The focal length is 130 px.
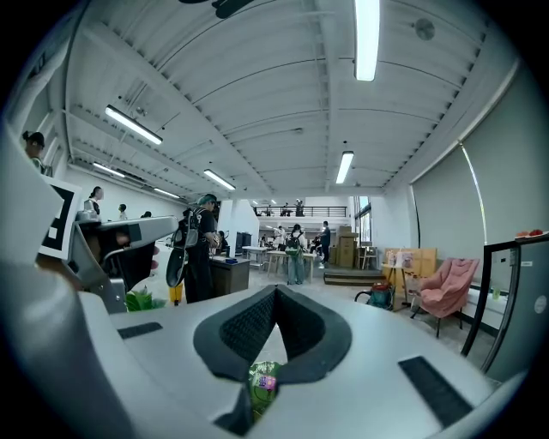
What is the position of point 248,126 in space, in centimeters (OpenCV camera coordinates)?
(-46.4, -158.8, 186.7)

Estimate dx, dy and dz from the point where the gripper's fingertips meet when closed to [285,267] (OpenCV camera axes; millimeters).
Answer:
(304, 1475, 4010)

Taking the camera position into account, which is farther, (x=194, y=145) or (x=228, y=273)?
(x=194, y=145)

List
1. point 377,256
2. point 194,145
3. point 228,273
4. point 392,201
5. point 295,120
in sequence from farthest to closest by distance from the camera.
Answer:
point 377,256 > point 392,201 > point 194,145 > point 295,120 > point 228,273

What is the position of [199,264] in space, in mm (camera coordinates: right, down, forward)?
(-863, 486, 1302)

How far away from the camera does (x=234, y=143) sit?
2.286 m

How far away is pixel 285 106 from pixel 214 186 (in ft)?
12.396

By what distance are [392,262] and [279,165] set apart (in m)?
3.128

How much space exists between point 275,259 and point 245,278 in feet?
8.337

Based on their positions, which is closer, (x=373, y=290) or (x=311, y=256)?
(x=373, y=290)

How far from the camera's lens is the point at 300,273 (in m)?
3.083

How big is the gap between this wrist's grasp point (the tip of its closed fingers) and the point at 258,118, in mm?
2311

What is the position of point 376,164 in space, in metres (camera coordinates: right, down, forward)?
(2.306, -1.322, 2.424)

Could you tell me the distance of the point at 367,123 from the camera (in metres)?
1.497

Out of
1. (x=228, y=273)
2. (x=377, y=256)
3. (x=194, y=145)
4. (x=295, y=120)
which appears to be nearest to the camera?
(x=228, y=273)

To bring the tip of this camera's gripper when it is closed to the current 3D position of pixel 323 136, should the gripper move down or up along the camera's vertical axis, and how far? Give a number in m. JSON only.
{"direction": "up", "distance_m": 1.538}

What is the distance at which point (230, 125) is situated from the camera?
183.4 cm

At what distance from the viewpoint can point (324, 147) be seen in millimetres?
2255

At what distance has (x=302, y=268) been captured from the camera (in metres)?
3.104

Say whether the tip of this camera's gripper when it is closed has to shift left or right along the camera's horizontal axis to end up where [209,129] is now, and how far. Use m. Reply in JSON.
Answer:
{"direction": "left", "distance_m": 1.115}

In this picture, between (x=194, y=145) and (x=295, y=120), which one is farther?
(x=194, y=145)

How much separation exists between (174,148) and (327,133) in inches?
125.66

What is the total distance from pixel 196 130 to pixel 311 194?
11.597 ft

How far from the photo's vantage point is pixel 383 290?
1569 mm

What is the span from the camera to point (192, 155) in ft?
8.505

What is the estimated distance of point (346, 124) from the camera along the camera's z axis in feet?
5.323

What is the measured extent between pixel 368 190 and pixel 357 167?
1.275 metres
